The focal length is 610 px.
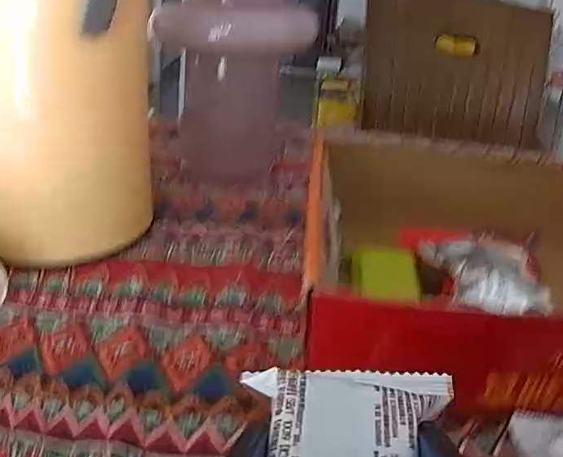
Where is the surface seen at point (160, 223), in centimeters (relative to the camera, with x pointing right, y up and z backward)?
(-9.5, 0.5, -47.4)

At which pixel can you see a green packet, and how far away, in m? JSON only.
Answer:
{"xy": [383, 273], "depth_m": 0.382}

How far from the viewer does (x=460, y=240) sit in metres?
0.399

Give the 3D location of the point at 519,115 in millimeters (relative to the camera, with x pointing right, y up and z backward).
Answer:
(496, 249, -1215)

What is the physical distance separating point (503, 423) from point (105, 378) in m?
0.207

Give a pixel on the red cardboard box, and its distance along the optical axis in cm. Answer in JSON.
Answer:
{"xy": [558, 355], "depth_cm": 26.1}

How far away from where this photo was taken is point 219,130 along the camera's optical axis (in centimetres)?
53.3

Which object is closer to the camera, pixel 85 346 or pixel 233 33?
pixel 85 346

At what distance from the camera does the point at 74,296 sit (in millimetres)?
375

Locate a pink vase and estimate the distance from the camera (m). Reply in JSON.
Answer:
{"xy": [234, 69], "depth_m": 0.508}

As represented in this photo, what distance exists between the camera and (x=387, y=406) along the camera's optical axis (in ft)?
0.434

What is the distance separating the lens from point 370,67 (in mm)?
1219

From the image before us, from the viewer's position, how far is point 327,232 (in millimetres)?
372

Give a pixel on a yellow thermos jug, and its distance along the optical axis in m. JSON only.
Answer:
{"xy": [58, 69], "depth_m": 0.353}

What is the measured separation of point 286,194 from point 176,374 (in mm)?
253

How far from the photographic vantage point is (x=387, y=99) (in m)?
1.234

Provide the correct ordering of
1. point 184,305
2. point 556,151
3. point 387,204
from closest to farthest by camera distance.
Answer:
1. point 184,305
2. point 387,204
3. point 556,151

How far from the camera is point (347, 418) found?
13.0 centimetres

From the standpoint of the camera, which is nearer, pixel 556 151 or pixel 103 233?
pixel 103 233

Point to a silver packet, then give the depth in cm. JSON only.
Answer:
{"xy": [488, 273], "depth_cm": 34.4}

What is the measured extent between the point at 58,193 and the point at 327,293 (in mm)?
215

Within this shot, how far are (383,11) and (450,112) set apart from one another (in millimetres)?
254
